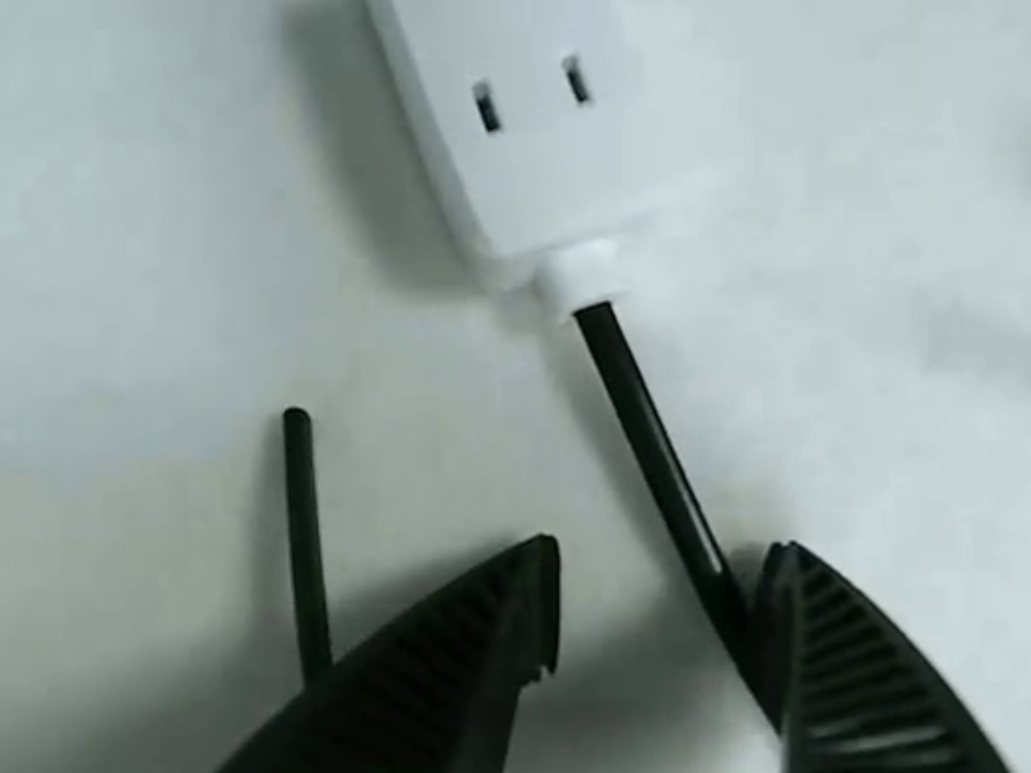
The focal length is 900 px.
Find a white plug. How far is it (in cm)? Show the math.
Position in the image: (544, 144)
Opposite edges: (412, 129), (630, 48)
Apparent size = √((630 − 412)² + (129 − 48)²) = 233 px
Physical size ≈ 3.5 cm
Depth = focal length × physical size ÷ apparent size = 900 × 3.5 ÷ 233 = 13.5 cm
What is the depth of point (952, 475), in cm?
14.5
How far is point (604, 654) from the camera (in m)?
0.140
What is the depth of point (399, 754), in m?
0.090
